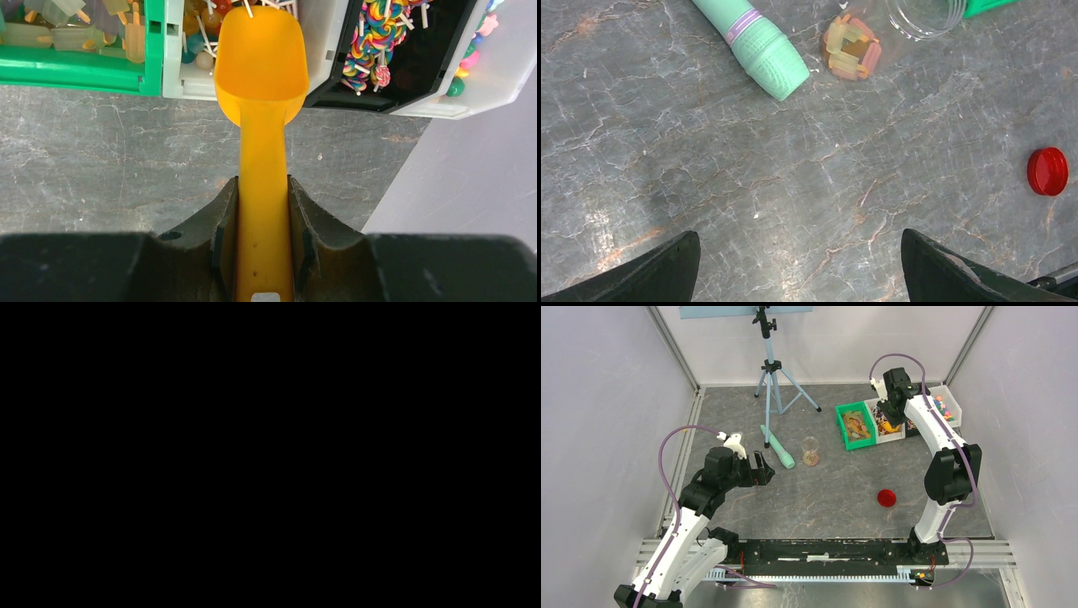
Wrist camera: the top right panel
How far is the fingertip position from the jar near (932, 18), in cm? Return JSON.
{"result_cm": 20.1}

